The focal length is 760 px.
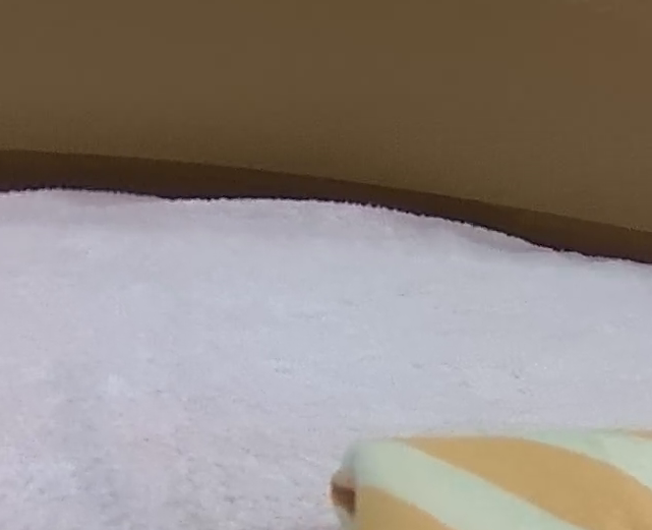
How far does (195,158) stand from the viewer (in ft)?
1.405

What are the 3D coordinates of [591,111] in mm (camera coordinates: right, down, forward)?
(169, -104, 467)

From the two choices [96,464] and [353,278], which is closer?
[96,464]

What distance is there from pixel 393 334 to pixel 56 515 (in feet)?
0.579

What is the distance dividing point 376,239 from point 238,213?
7.6cm

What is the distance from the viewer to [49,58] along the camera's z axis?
1.240 feet

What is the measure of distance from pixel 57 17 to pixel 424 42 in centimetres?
20.3

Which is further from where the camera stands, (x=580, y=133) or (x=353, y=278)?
(x=580, y=133)

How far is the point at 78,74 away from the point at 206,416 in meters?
0.225

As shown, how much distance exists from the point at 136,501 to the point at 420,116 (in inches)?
11.97

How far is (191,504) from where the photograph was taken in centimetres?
21.3

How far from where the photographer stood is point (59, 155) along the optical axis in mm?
407

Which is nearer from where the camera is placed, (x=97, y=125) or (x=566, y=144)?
(x=97, y=125)

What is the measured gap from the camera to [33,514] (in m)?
0.197

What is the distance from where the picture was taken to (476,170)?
473 millimetres

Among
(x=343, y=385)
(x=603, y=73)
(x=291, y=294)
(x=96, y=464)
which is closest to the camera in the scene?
(x=96, y=464)

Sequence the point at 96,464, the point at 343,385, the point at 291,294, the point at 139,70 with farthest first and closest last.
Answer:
the point at 139,70, the point at 291,294, the point at 343,385, the point at 96,464

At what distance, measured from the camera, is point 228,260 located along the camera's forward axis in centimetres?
36.1

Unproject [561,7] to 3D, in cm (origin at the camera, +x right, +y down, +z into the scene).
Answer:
(13.6, -15.9, 42.5)

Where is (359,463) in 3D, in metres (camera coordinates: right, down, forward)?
(0.008, 0.048, 0.179)

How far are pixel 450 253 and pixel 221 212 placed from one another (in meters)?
0.128

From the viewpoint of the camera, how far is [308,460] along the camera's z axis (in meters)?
0.242

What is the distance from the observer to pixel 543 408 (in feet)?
0.981
